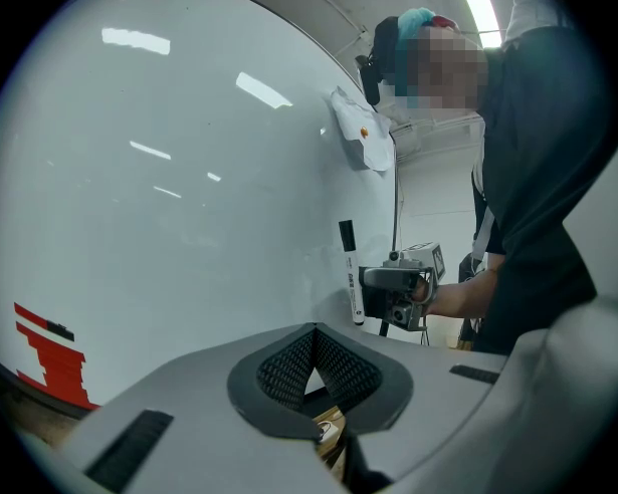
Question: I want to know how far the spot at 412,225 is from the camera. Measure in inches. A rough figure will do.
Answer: I'd say 74 inches.

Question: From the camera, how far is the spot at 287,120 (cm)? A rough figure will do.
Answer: Maybe 19 centimetres.

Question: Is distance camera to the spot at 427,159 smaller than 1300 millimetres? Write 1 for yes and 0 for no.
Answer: 0

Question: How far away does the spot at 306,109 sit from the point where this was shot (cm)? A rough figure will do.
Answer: Roughly 21 centimetres.

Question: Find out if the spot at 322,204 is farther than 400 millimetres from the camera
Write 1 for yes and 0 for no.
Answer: 0

